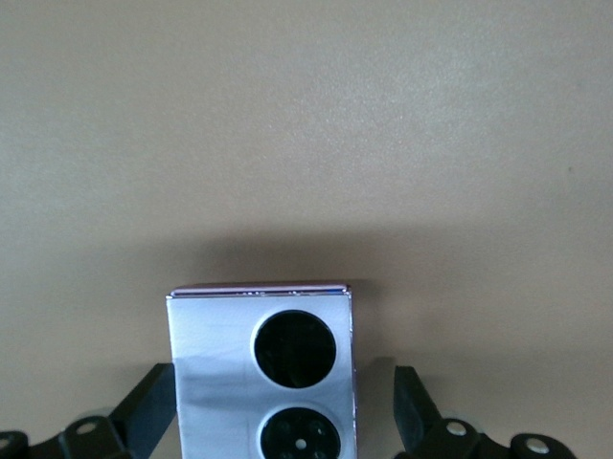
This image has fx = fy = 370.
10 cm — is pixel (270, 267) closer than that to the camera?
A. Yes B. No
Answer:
B
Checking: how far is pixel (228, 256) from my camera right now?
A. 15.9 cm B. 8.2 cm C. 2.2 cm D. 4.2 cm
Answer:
A
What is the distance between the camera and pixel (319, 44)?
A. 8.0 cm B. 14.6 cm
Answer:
B
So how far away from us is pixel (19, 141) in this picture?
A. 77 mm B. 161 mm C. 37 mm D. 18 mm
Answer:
B
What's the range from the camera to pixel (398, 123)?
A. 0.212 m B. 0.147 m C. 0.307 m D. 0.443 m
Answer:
B
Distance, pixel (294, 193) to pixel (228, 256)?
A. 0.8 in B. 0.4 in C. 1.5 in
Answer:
C
